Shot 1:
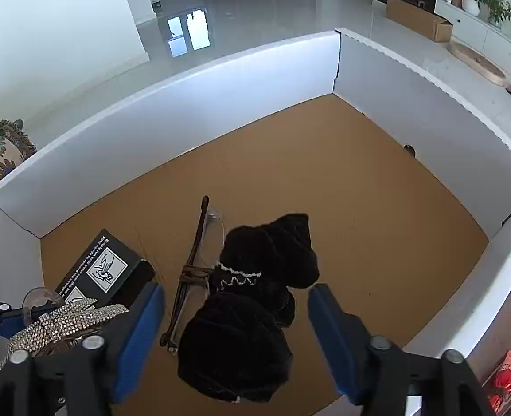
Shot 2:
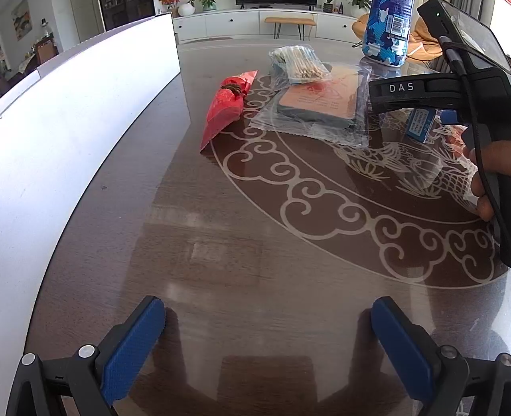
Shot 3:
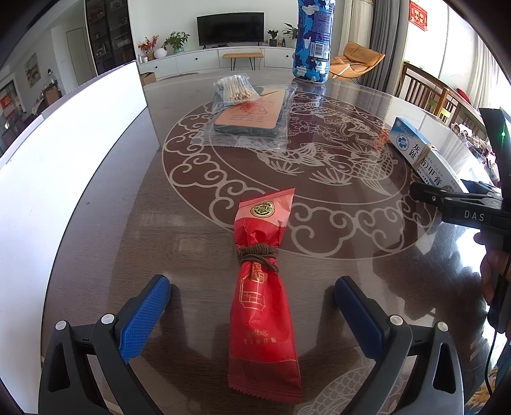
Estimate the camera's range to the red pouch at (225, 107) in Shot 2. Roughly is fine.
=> 18 centimeters
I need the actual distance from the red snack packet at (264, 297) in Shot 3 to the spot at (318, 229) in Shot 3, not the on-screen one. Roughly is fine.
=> 7 centimeters
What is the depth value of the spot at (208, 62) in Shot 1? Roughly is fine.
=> 26 centimeters
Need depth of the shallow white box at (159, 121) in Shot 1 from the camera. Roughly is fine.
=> 27 centimeters
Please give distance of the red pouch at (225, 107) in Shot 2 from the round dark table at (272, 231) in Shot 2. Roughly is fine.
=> 10 centimeters
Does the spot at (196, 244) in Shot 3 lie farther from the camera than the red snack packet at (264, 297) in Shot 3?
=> yes
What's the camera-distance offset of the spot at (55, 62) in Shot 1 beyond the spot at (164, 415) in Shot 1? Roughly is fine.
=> 110 centimeters
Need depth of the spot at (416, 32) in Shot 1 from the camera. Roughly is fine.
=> 180 centimeters
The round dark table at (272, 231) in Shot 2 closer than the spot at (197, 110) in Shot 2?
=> yes
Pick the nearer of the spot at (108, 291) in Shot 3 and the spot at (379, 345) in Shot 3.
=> the spot at (379, 345) in Shot 3
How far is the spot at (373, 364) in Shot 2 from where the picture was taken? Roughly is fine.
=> 9 centimeters
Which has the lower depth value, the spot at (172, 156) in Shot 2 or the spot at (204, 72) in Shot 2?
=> the spot at (172, 156) in Shot 2
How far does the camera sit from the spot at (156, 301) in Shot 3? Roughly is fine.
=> 9 centimeters
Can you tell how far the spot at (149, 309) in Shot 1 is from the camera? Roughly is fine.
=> 9 centimeters
